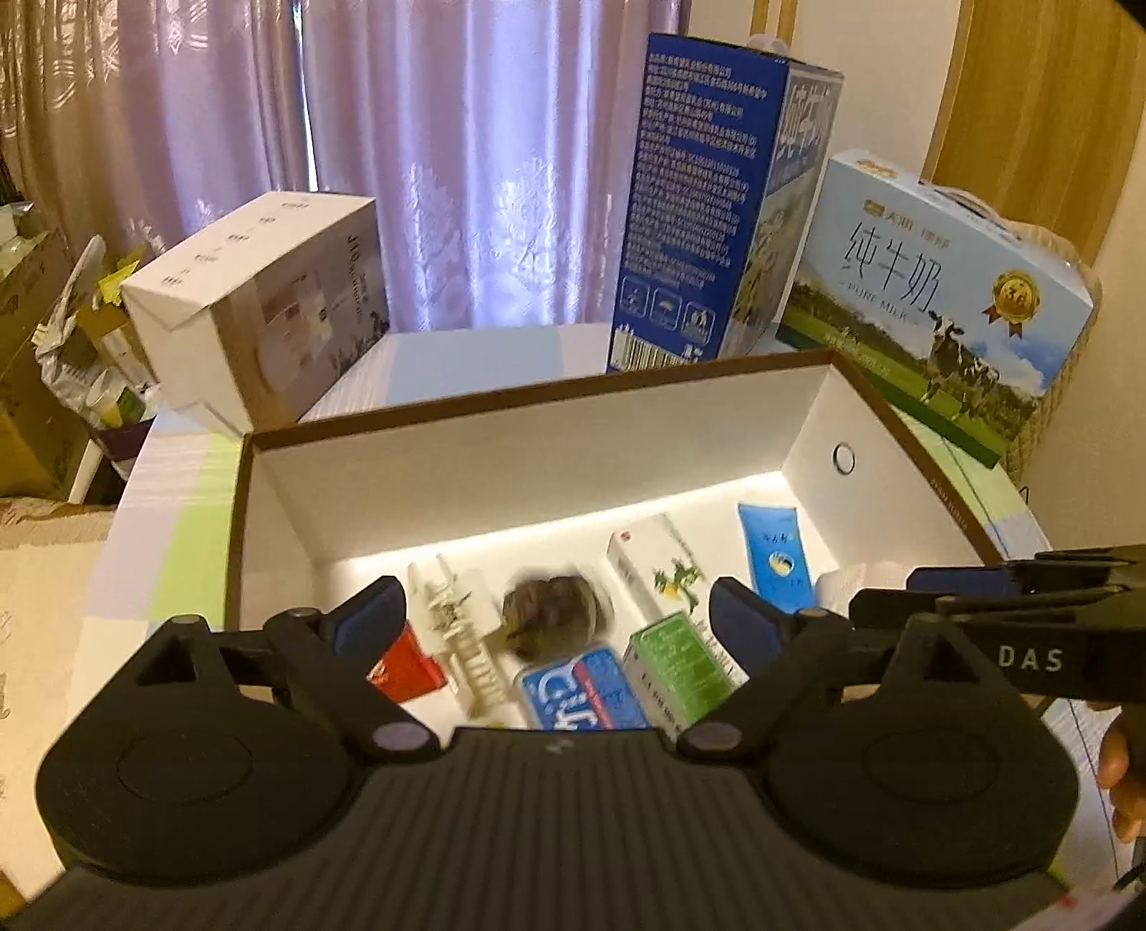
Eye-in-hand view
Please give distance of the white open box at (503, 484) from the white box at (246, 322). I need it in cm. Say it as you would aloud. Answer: twenty centimetres
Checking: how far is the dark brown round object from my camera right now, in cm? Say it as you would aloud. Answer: twenty-six centimetres
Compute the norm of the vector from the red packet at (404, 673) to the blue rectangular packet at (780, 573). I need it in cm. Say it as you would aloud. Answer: twenty-three centimetres
